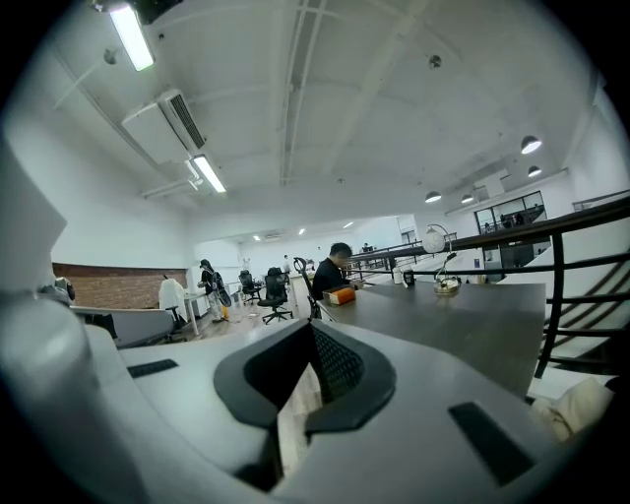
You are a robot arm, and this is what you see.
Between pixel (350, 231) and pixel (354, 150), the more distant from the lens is pixel (350, 231).
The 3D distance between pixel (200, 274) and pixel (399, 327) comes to 4.88m.
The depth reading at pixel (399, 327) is 0.51m.
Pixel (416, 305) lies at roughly 0.65m from the camera.
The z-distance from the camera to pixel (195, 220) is 3.56m.
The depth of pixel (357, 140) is 2.95m.
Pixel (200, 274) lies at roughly 3.72m from the camera.
